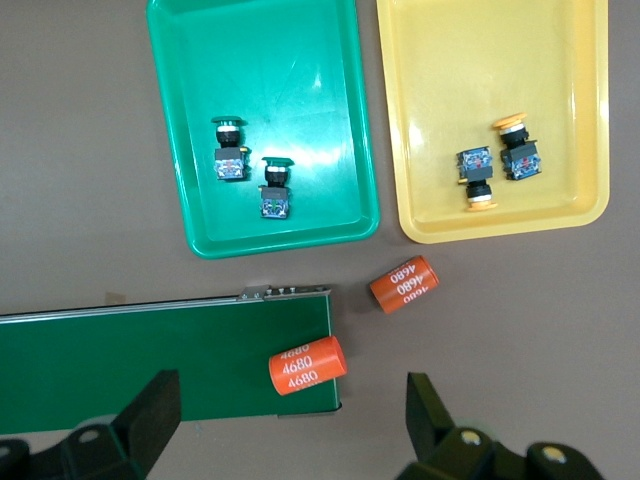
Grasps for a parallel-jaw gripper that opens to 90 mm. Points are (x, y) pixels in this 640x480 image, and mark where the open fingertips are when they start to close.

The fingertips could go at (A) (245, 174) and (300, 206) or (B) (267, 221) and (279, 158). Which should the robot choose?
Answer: B

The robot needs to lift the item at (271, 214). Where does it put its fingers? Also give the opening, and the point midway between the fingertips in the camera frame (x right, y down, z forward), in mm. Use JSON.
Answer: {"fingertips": [[250, 190], [297, 190]], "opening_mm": 62, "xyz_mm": [-64, -68, 512]}

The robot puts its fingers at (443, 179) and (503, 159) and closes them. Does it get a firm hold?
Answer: No

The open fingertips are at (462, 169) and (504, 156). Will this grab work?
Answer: No

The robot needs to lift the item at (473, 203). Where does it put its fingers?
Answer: [[453, 187], [495, 174]]

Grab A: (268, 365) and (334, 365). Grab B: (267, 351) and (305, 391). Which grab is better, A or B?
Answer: B

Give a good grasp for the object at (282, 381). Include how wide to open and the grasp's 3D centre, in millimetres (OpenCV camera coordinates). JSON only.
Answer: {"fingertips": [[299, 338], [316, 388]], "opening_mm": 67, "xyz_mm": [-18, 148, 469]}

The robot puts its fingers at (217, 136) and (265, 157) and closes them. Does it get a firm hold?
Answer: No

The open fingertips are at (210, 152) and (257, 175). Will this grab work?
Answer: Yes

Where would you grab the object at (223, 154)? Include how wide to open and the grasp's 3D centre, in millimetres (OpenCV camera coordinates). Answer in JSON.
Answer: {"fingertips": [[212, 162], [254, 165]], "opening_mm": 56, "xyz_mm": [-117, -101, 506]}

